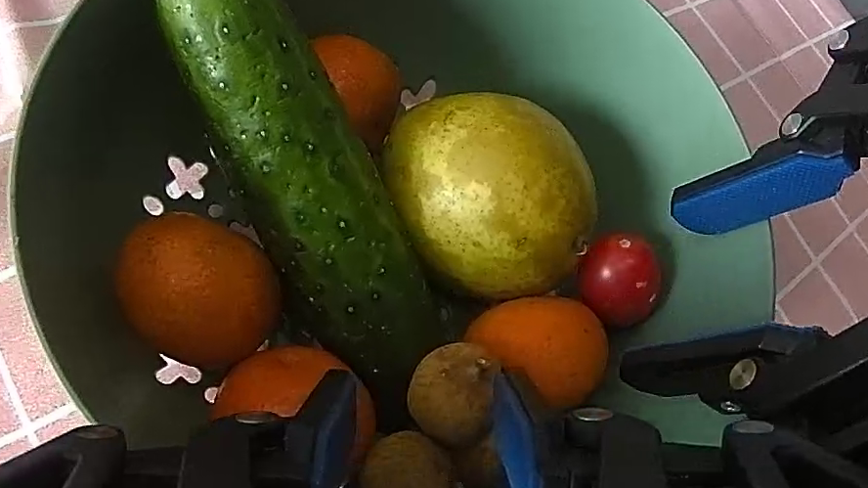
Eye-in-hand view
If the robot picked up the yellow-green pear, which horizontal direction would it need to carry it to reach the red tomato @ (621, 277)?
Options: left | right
right
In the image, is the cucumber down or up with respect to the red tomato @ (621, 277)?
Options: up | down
up
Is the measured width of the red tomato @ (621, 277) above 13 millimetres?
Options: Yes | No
Yes
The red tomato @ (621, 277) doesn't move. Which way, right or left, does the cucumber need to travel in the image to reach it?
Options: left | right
right
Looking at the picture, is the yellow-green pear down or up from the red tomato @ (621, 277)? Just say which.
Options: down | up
up
